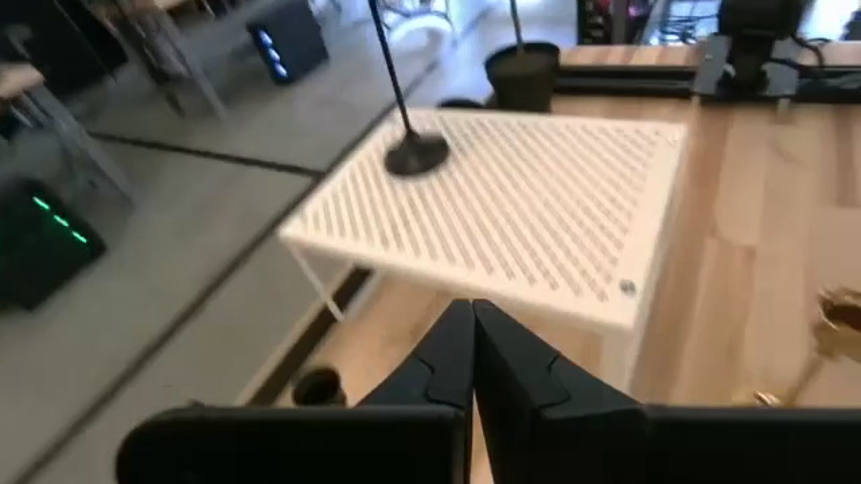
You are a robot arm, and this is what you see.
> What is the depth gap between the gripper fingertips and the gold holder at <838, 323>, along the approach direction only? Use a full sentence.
Moving straight along its axis, the tool tip reaches the level of the gold holder at <838, 323> after 12.7 cm.
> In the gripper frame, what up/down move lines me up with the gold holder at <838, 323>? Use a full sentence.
The up/down offset of the gold holder at <838, 323> from the tool axis, in gripper coordinates, is 7.3 cm down.
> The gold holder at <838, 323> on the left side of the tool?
No
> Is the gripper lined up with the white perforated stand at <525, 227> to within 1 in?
No
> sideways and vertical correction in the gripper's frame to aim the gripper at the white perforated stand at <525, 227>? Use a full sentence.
The in-plane displacement from the gripper axis to the white perforated stand at <525, 227> amounts to 6.6 cm right and 5.5 cm down.
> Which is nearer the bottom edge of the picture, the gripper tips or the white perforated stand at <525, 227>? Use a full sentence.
The gripper tips are closer to the bottom edge than the white perforated stand at <525, 227>.
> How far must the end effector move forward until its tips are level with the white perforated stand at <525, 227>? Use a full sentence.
The white perforated stand at <525, 227> lies ahead of the gripper tips, along the gripper axis, by 25.6 cm.
